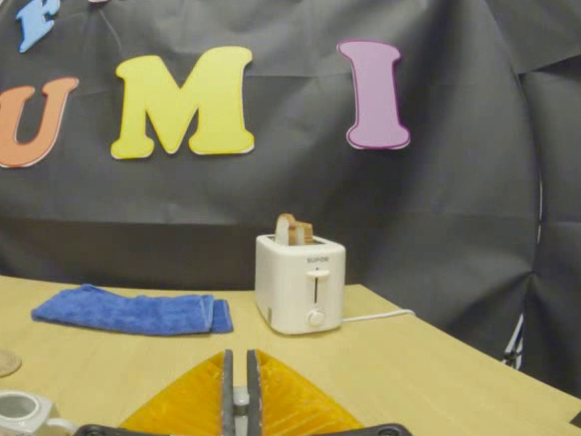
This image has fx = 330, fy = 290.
Input: Compare the spot at pixel (x=71, y=337) with the spot at pixel (x=257, y=175): which one is closer to the camera?
Output: the spot at pixel (x=71, y=337)
Input: dist the spot at pixel (x=71, y=337) to the wooden table at pixel (x=419, y=383)? No need to be exact.
Output: 502 mm
Input: What depth does the camera see the white toaster at pixel (x=299, y=283) at? No need to be exact.
Output: 472 mm
Input: Tell me the distance from the viewpoint to the folded blue towel at pixel (x=125, y=312). No need to be exact.
Output: 505 mm
Input: How far is the folded blue towel at pixel (x=125, y=312) to the white toaster at pixel (x=299, y=283)? No need to be exact.
Output: 314 mm
Input: The spot at pixel (x=51, y=292) or the wooden table at pixel (x=419, y=383), farther from camera?
Output: the spot at pixel (x=51, y=292)
Input: Would you say the spot at pixel (x=8, y=190) or the spot at pixel (x=480, y=375) is farther from the camera?
Output: the spot at pixel (x=8, y=190)
Input: Work out how much farther the spot at pixel (x=386, y=176) lies from the camera than the spot at pixel (x=320, y=314) does. No need to be exact.
Output: 241 mm
